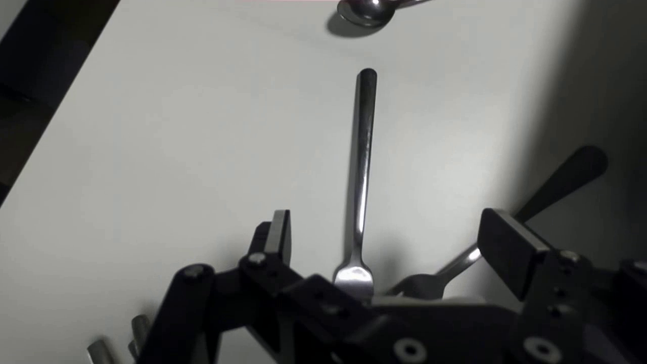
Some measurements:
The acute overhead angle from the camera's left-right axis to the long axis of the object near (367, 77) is 87°.
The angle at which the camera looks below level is 80°.
